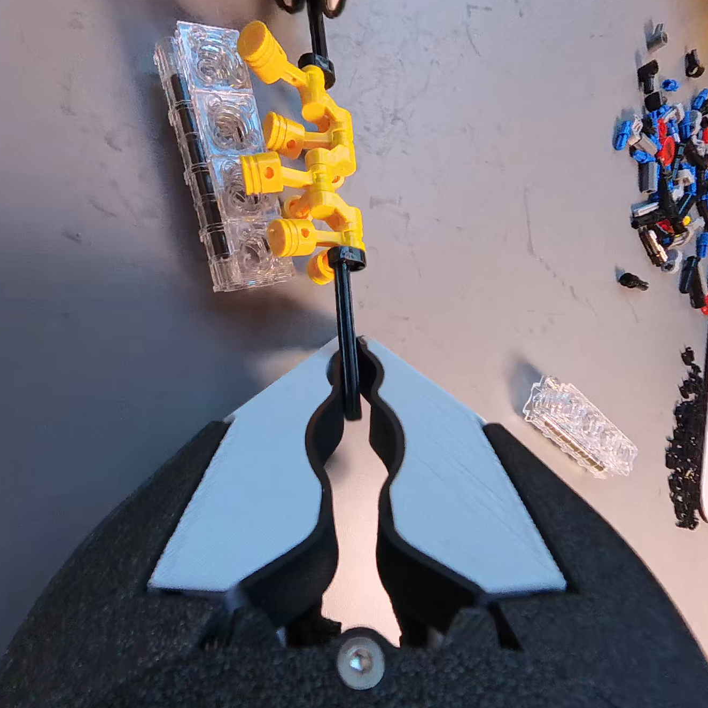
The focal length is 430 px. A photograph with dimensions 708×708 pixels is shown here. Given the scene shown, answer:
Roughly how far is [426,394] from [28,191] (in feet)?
0.37

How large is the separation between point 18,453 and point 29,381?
18mm

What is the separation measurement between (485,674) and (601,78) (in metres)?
0.29

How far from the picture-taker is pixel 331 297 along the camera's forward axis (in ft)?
0.51

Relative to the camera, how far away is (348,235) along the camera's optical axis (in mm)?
126

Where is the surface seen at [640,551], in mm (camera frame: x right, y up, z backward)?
(173, -120, -246)

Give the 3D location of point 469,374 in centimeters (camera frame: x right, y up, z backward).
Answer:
(5.0, -1.1, -18.5)

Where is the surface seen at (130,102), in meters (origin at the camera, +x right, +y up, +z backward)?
(-0.061, 0.068, -0.127)

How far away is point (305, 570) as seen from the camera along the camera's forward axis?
6.7 centimetres

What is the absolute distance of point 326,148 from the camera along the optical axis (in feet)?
0.43

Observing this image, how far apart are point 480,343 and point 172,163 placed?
0.13m

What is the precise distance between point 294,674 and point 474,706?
2.1cm

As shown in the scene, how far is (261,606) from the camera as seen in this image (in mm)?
63

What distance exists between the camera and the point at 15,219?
0.11 meters

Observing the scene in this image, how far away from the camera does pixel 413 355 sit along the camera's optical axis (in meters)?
0.17

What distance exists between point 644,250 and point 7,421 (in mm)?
310

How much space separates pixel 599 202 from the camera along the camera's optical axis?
0.779 feet

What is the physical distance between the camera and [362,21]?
0.17 meters
